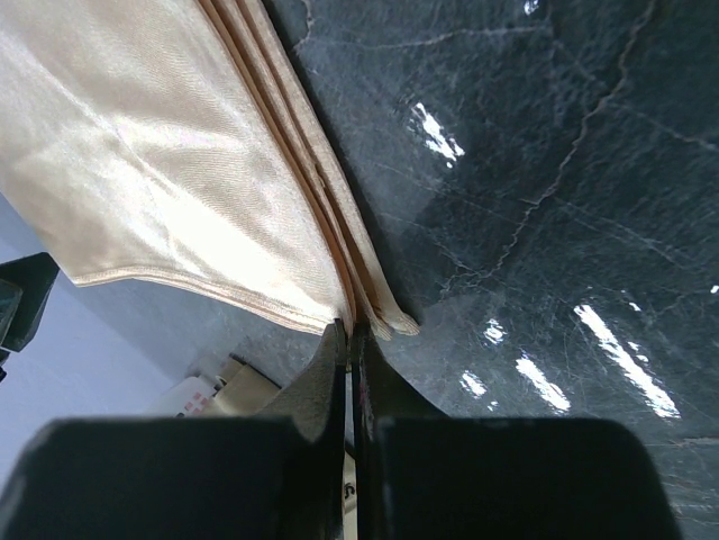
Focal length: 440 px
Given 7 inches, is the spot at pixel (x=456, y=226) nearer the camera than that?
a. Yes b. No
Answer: a.
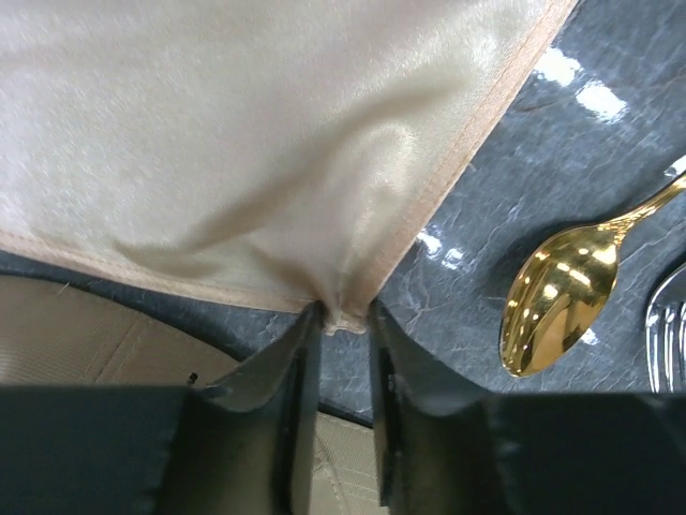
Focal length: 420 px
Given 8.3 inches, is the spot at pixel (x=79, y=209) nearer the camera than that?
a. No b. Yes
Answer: b.
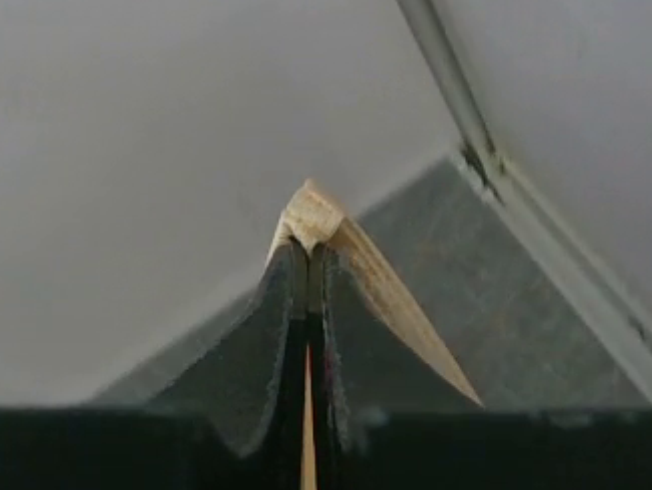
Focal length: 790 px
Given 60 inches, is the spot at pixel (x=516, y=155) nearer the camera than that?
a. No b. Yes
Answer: b.
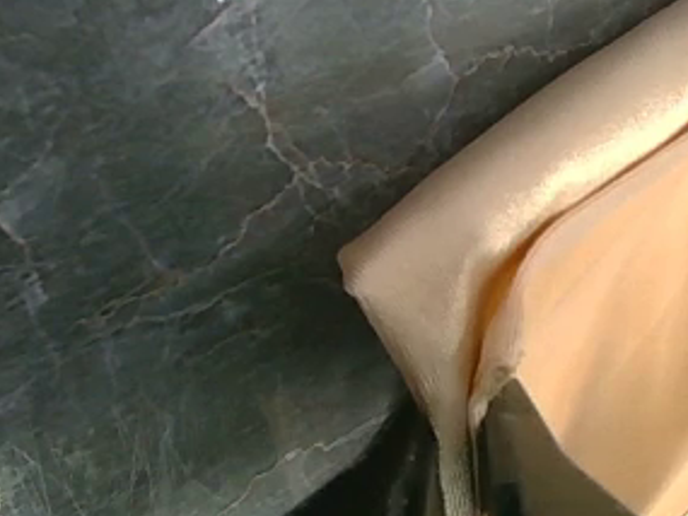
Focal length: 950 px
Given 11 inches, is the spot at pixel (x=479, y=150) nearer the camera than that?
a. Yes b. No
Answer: a.
